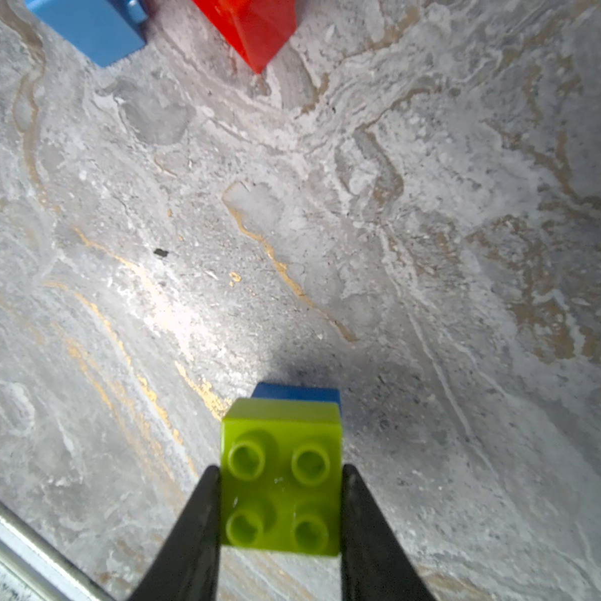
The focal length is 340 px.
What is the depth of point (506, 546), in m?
0.12
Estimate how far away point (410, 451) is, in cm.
12.3
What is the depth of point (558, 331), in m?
0.11
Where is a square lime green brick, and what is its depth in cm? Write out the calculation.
Location: (279, 436)
Edges: (221, 475), (340, 478)
Size in pixels = √((340 - 221)² + (478 - 475)²) = 119 px
Real size ≈ 3.0 cm
Depth = focal length × real size / size in pixels = 340 × 3.0 / 119 = 8.6 cm
